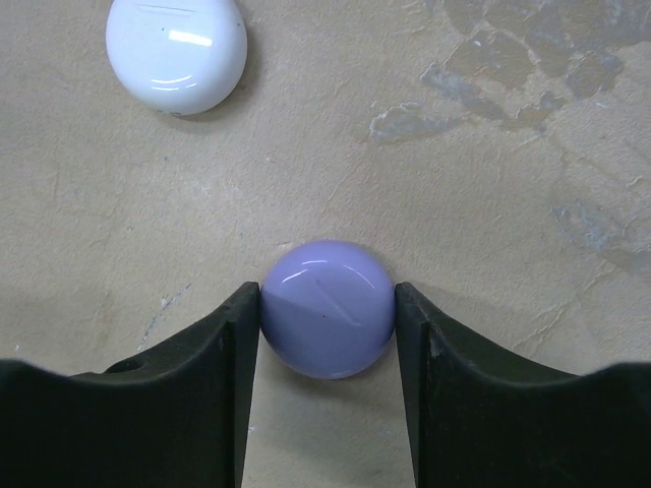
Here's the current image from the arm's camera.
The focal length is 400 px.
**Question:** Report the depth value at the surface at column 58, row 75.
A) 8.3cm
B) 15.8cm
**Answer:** B

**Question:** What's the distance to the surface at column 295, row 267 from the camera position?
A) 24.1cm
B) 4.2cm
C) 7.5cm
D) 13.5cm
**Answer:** D

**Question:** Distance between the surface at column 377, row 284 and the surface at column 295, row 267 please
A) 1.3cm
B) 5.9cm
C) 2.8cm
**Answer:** C

